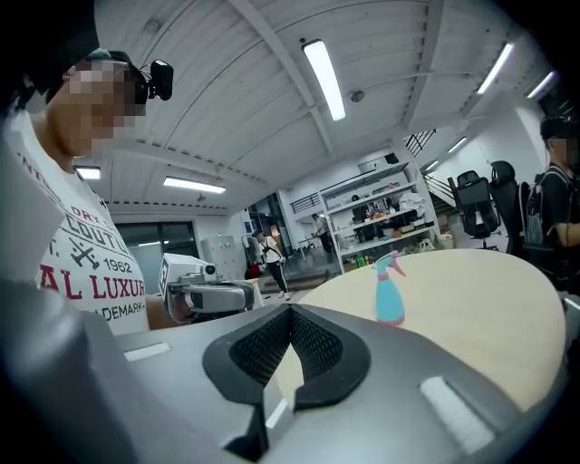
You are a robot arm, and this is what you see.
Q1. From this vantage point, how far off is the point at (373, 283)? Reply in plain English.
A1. The point at (373, 283) sits 0.62 m from the camera.

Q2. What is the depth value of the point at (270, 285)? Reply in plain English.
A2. The distance from the camera to the point at (270, 285) is 3.50 m.

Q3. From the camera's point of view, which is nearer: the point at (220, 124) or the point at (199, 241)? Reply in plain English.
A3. The point at (220, 124) and the point at (199, 241) differ in depth, and the closer of them is the point at (220, 124).

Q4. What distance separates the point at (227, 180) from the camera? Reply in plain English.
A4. The point at (227, 180) appears at a camera distance of 2.89 m.

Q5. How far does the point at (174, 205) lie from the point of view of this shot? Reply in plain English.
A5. In camera coordinates, the point at (174, 205) has a depth of 2.90 m.

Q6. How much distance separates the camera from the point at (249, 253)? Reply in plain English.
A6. Along the camera's viewing axis, the point at (249, 253) is 4.73 m out.

